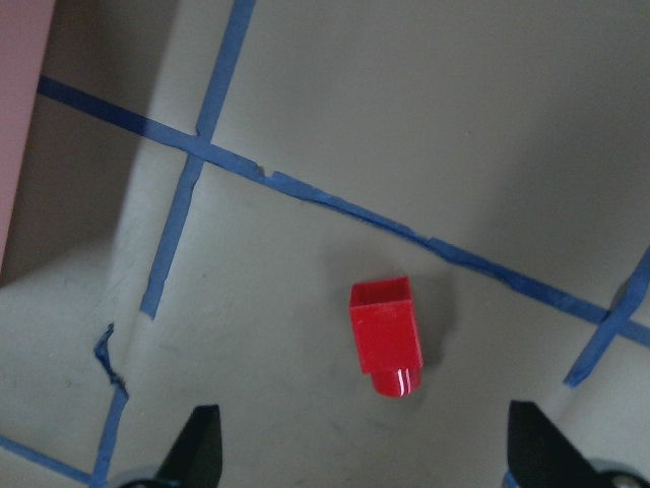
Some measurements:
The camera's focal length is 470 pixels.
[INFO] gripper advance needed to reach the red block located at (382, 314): 2.7 inches
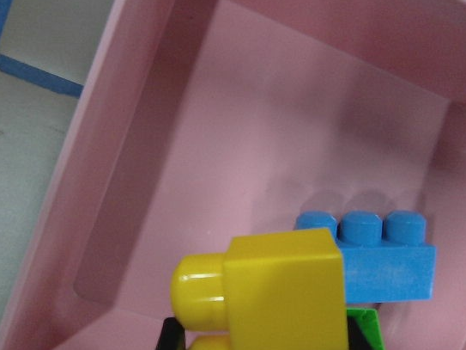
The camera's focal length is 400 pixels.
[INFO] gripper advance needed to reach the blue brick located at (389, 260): 4.1 inches
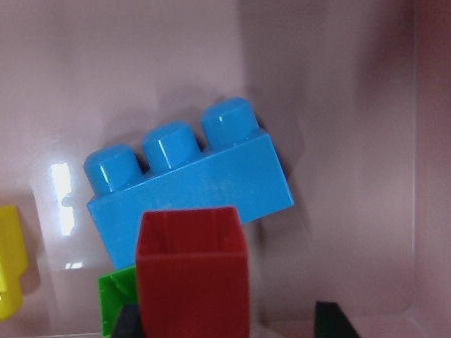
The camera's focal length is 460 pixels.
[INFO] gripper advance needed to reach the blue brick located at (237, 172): 2.7 inches
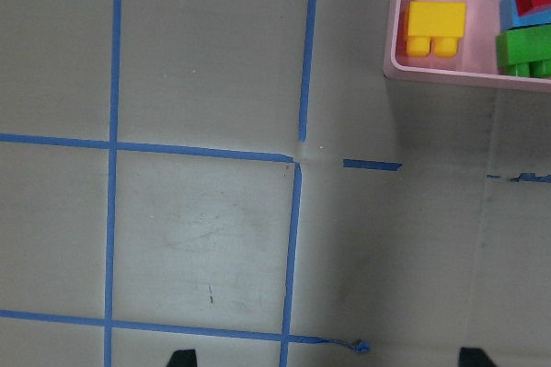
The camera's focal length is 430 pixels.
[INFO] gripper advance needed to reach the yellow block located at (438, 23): 13.9 inches
